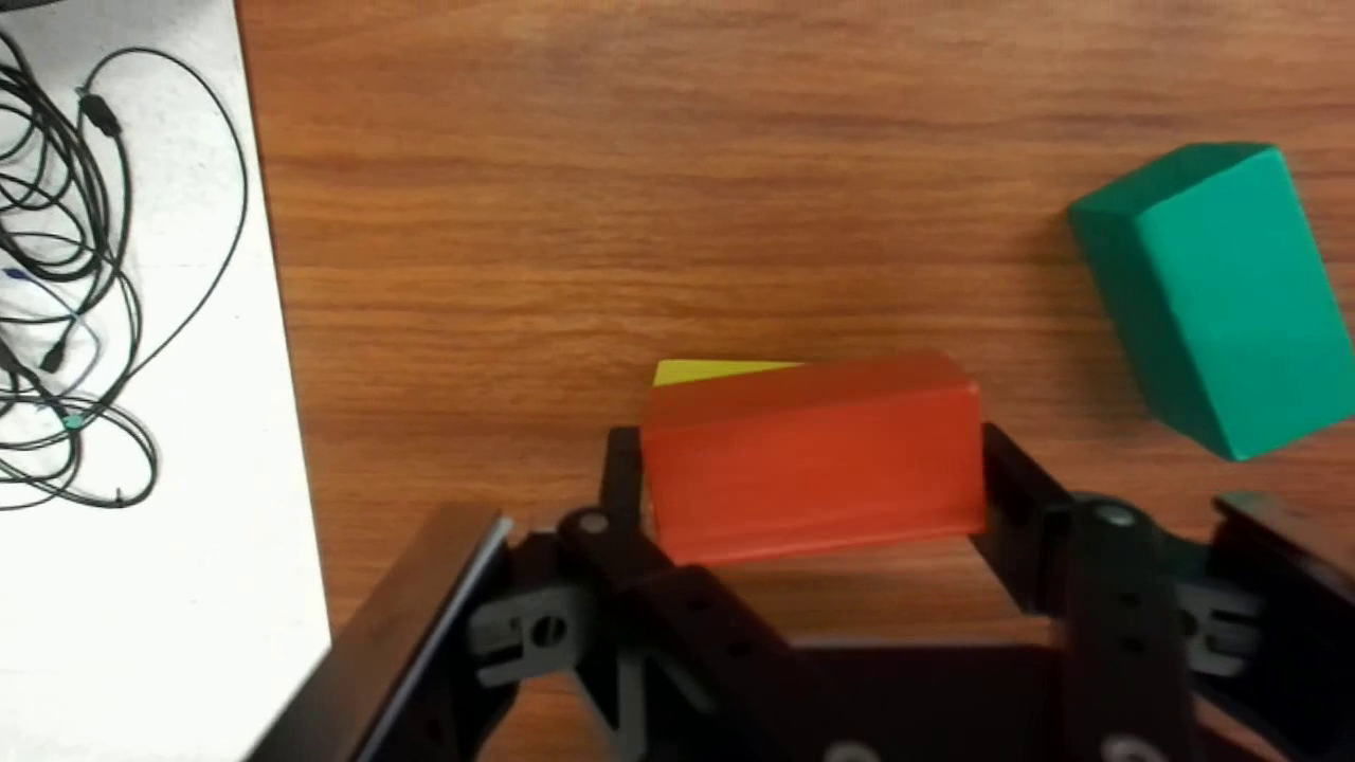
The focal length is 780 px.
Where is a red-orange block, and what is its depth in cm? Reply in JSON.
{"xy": [814, 465], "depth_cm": 14.0}
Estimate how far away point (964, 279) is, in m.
0.185
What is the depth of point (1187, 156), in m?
0.167
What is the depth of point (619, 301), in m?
0.191
